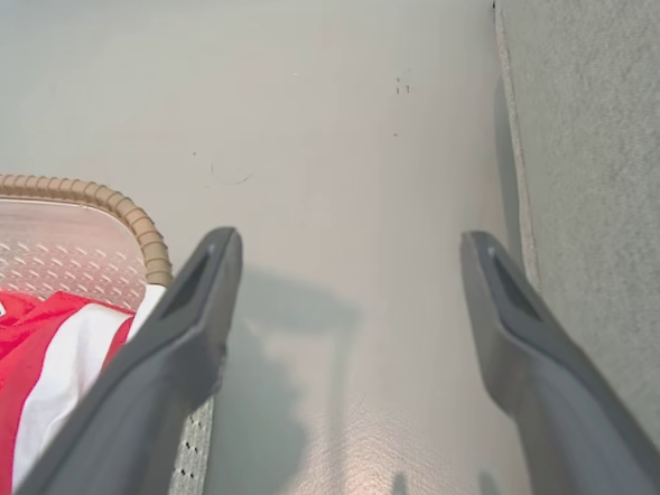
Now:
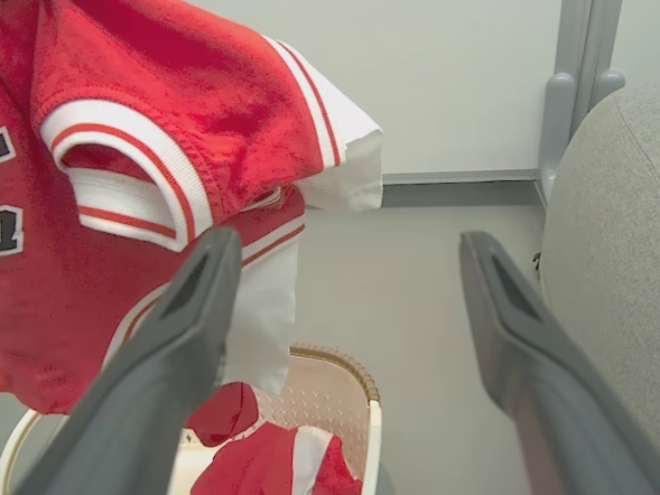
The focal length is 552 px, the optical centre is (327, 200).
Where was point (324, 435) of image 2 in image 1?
[106, 319]
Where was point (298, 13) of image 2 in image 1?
out of view
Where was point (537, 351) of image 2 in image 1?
on the gripper
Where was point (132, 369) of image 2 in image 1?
on the gripper
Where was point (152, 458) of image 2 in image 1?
on the gripper
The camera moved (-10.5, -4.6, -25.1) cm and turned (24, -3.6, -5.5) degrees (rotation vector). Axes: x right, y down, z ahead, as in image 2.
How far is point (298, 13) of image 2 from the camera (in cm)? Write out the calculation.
Same point in image 1: out of view, so can't triangulate
Depth ≈ 78.3 cm
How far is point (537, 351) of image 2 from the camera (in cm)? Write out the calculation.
Same point in image 1: it moves with the camera, so can't triangulate
Depth ≈ 7.8 cm
